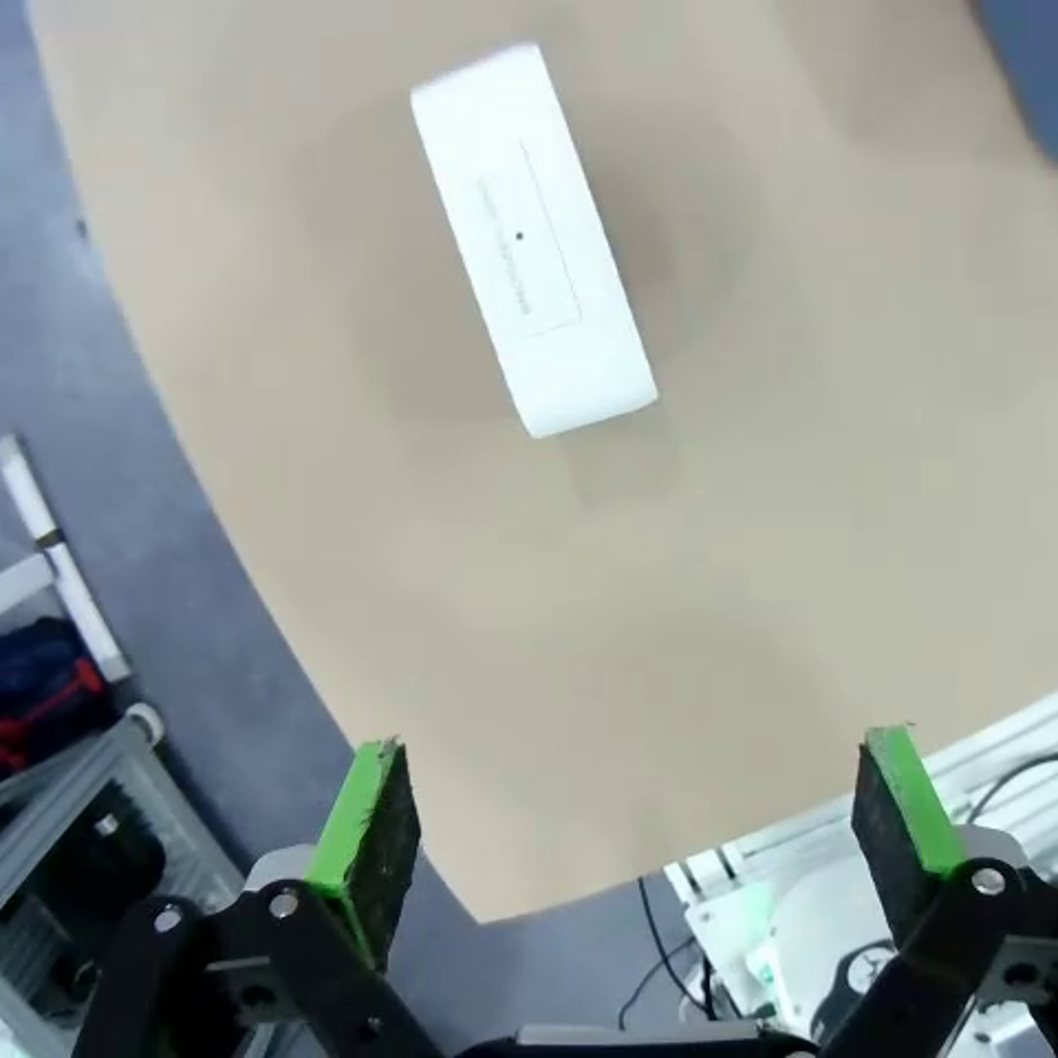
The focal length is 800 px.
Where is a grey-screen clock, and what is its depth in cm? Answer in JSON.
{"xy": [534, 245], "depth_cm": 24.8}
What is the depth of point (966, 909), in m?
0.092
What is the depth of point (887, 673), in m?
0.380
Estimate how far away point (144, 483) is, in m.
1.197
